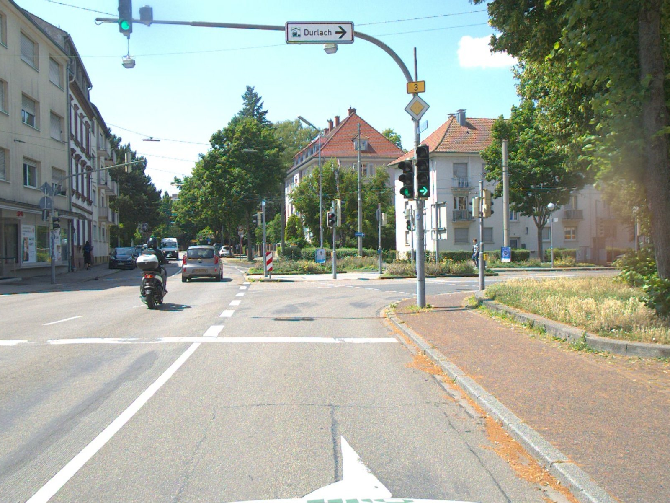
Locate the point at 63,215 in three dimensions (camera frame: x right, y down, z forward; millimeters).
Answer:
(-13985, -1754, 34520)

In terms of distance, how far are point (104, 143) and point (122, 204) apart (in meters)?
10.5

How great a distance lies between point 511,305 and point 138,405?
27.8 ft

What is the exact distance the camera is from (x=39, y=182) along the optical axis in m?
35.4

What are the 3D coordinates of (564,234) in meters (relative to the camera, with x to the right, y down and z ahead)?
(22.57, -1.64, 66.84)

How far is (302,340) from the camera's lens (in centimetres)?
1051

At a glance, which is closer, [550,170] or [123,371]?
[123,371]

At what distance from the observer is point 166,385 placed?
7.27m

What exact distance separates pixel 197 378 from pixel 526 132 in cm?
4791

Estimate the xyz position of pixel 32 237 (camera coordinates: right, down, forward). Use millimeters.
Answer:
(-14775, -663, 32786)

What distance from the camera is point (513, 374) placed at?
747cm

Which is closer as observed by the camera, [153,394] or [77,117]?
[153,394]

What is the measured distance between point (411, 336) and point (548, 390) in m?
4.52

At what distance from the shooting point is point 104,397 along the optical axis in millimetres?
6623

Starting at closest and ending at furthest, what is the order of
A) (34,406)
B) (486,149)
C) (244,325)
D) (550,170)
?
1. (34,406)
2. (244,325)
3. (550,170)
4. (486,149)

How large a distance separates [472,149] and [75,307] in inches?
2077

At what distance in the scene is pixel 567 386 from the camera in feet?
22.4

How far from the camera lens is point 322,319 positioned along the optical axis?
1351cm

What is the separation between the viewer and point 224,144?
62811 millimetres

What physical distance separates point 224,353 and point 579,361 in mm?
4614

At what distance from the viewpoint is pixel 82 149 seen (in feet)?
154

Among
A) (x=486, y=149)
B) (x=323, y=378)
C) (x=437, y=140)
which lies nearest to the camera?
(x=323, y=378)
